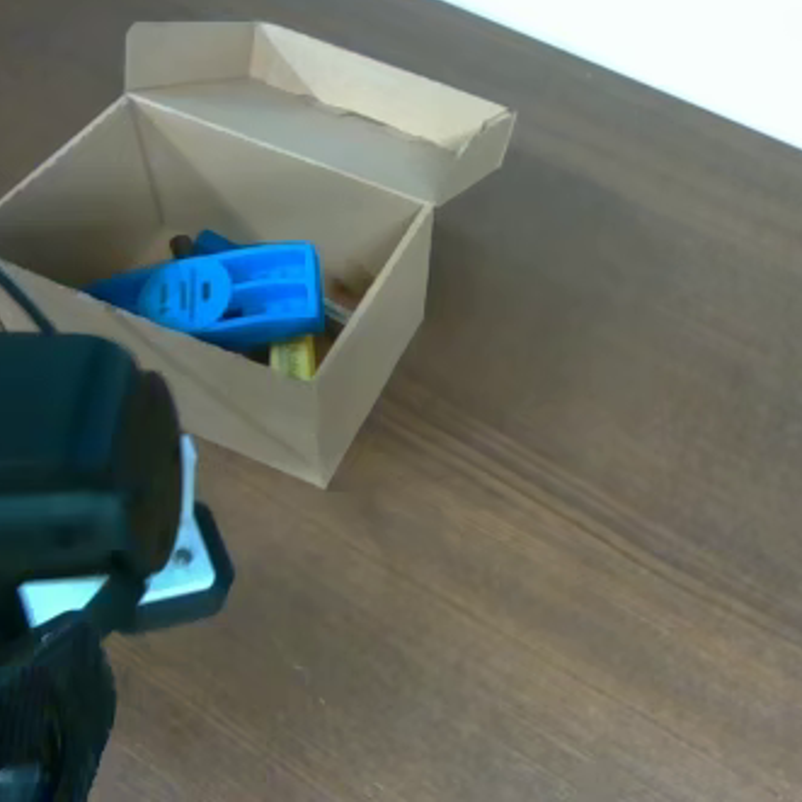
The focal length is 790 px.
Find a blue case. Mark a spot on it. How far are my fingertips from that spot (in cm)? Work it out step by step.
Where the fingertips would meet: pixel (490, 651), depth ≈ 9.5 cm
Blue case: pixel (238, 294), depth ≈ 43.7 cm
Ahead = object depth - fingertip depth = 43.7 - 9.5 = 34.2 cm
Right of the fingertips ≈ -14.1 cm
Down from the fingertips ≈ -7.3 cm
Total distance = √(ahead² + right² + down²) = √(34.2² + (-14.1)² + (-7.3)²) = 37.7 cm
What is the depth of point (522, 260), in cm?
54.6
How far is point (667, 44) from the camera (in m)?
0.66
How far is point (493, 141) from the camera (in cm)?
51.1
